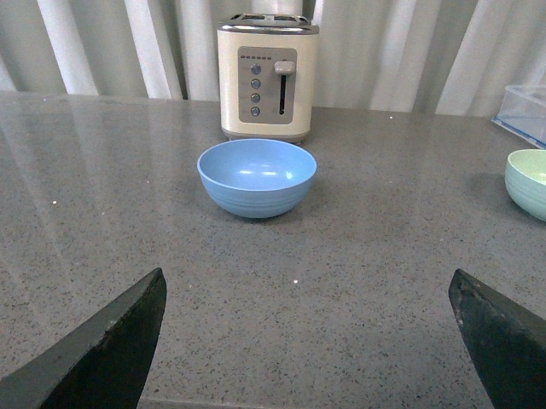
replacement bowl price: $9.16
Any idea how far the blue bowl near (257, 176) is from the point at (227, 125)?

6.0 inches

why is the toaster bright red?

it isn't red, the toaster is cream with a silver-grey front panel.

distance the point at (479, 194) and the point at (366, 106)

15.8 inches

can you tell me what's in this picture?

a speckled grey countertop with a couple of bowls, a cream toaster and a clear container on it, with a pale curtain behind and two dark gripper fingers in front.

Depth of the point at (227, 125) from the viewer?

22.0 inches

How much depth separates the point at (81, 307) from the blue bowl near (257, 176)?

7.0 inches

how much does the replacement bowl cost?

$9.16

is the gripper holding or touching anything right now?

no, the gripper is open and empty.

